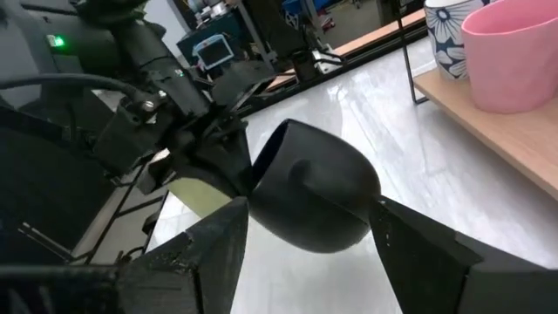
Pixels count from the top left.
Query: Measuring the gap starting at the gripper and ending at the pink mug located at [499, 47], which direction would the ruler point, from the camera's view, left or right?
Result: right
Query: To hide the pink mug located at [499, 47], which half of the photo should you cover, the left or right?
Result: right
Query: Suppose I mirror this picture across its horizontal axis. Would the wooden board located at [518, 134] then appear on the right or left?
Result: right
